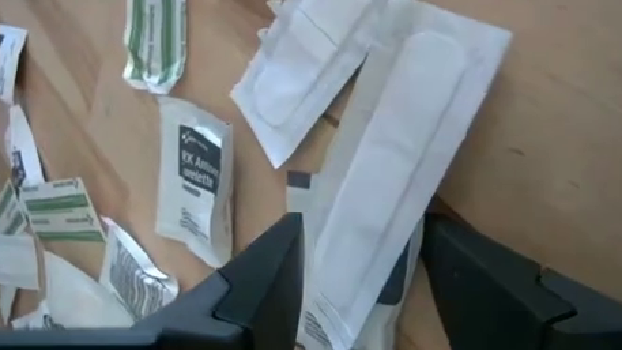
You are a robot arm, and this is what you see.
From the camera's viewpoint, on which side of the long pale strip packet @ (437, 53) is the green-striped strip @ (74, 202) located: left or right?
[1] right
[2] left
2
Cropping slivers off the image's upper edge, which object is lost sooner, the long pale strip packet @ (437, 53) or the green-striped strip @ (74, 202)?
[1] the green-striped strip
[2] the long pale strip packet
2
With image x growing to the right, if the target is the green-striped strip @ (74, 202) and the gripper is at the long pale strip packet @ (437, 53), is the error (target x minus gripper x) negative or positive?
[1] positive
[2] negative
2
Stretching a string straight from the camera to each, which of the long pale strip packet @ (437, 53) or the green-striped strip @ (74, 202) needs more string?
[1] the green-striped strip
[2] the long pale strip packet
1
